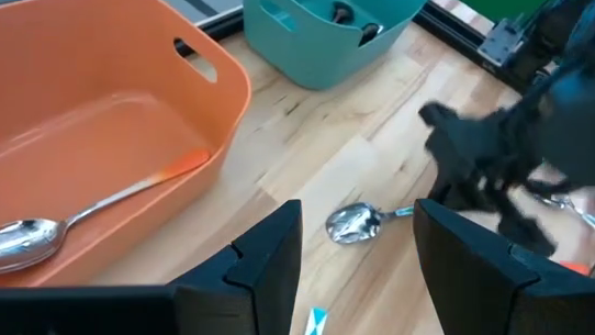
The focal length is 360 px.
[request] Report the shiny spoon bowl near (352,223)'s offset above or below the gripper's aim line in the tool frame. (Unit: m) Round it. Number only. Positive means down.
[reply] 0.14
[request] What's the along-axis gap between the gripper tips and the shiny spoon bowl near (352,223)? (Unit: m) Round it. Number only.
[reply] 0.23
